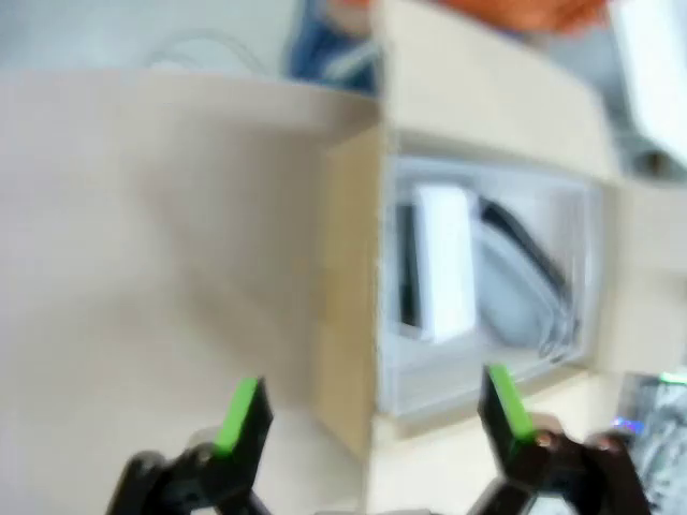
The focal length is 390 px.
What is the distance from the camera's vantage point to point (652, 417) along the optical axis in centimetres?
128.4

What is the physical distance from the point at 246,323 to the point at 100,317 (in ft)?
0.42

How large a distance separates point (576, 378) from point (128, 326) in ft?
1.60

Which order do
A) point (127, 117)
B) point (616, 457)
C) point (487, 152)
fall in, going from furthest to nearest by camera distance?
point (487, 152) > point (127, 117) > point (616, 457)

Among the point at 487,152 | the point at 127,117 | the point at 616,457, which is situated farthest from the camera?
the point at 487,152

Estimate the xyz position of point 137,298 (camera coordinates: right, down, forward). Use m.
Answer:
(-0.167, 0.029, 0.287)

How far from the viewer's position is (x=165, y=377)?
0.984 ft

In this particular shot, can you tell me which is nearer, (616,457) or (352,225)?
(616,457)

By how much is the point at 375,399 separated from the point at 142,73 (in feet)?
1.05

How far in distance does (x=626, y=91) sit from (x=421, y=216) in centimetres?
77.3

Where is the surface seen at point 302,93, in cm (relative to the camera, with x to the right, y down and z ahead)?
(-3.8, -15.5, 33.3)

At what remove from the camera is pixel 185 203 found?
299 mm

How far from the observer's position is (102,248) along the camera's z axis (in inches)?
10.69

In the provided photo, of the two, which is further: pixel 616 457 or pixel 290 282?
pixel 290 282

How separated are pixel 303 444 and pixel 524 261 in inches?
11.48

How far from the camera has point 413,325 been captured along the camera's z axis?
0.32 meters

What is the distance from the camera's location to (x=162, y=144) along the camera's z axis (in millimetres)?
286

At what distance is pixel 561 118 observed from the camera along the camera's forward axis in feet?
1.18

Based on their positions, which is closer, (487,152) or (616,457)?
(616,457)

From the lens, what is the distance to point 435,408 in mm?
342

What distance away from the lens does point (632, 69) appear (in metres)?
0.65

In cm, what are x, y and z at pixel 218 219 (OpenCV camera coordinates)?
(-10.4, -3.7, 31.2)

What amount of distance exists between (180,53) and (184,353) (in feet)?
3.79
